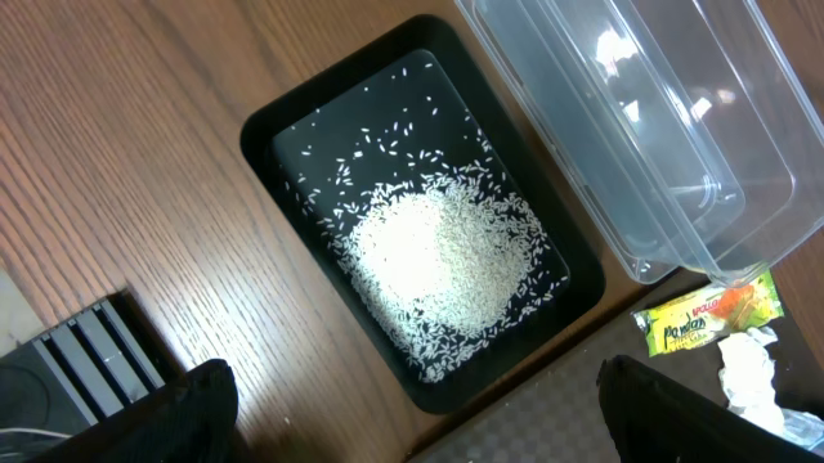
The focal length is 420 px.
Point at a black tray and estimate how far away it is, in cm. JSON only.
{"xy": [277, 122], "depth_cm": 33.2}
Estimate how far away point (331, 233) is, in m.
0.343
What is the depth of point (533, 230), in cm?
36.9
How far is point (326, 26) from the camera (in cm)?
34.2
